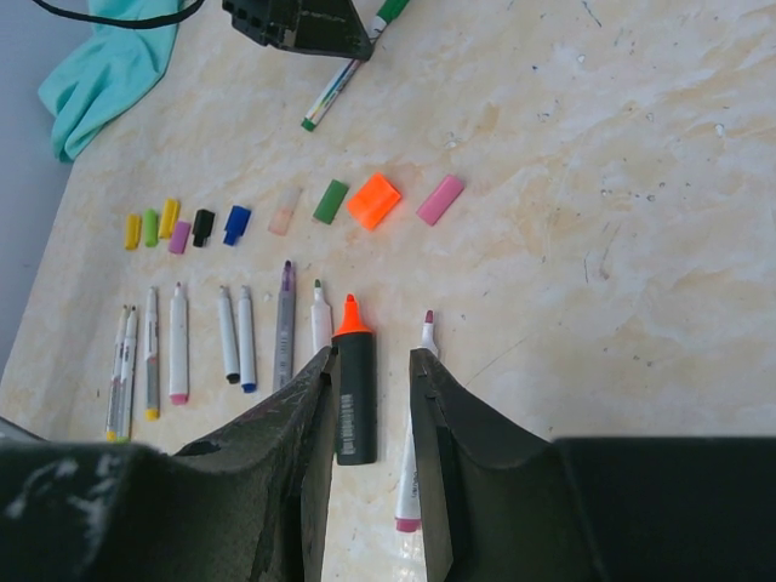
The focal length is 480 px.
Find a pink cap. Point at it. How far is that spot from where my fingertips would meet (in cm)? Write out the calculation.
Where the fingertips would meet: at (375, 359), depth ~ 14.9 cm
Pink cap: at (443, 197), depth ~ 27.7 cm
Forward = object depth - fingertip depth = 27.7 - 14.9 = 12.8 cm
Right of the fingertips ~ 3.6 cm
Down from the fingertips ~ -7.7 cm
Total distance = sqrt(forward**2 + right**2 + down**2) = sqrt(12.8**2 + 3.6**2 + (-7.7)**2) = 15.4 cm
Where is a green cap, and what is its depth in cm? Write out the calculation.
Pixel: (332, 199)
Opposite edges: (320, 221), (340, 184)
Size in the image = sqrt((340 - 320)**2 + (221 - 184)**2) = 42 px
Physical size ~ 3.0 cm
Depth = focal length * physical size / size in the image = 480 * 3.0 / 42 = 34.3 cm
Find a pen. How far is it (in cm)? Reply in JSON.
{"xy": [286, 300], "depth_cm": 33.0}
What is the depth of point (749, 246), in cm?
18.9
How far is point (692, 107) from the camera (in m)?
0.216
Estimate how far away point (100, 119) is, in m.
0.647
